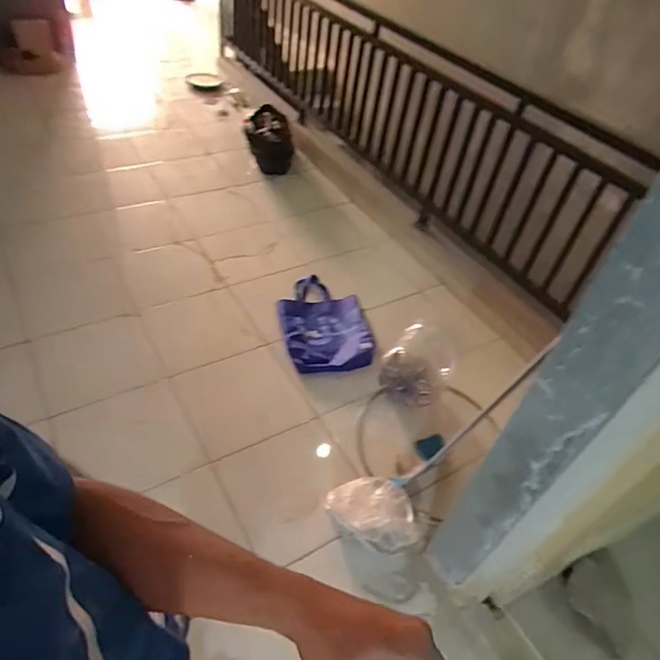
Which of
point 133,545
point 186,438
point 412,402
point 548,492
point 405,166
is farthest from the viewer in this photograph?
point 405,166

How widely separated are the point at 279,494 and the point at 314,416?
0.318m

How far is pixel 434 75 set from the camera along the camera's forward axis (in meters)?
2.334

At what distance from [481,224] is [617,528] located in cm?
144.5

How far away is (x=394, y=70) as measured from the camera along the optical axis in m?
2.615

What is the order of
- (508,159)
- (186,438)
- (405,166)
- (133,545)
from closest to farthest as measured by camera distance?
(133,545) < (186,438) < (508,159) < (405,166)

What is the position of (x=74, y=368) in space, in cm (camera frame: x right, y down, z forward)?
(-110.6, 16.7, 217.4)

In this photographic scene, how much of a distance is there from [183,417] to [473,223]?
1.612 m

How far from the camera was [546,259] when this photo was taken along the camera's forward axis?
214.5 cm

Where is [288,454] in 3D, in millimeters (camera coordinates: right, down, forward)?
(-143, 429, 1721)

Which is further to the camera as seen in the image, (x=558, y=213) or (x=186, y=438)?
(x=558, y=213)

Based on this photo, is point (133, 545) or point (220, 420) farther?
point (220, 420)

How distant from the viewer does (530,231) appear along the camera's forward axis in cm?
216.5

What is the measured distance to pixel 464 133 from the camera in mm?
2358

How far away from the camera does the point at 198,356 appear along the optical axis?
217.7 cm

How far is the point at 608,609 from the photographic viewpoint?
4.421 ft

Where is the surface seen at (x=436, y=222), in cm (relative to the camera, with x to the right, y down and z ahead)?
(55.0, -55.4, 258.5)

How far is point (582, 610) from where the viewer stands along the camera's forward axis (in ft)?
4.488

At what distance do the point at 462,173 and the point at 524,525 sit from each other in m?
1.804

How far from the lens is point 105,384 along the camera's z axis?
7.239 ft

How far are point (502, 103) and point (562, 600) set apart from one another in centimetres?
189.5

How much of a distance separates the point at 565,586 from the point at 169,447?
1.287 metres
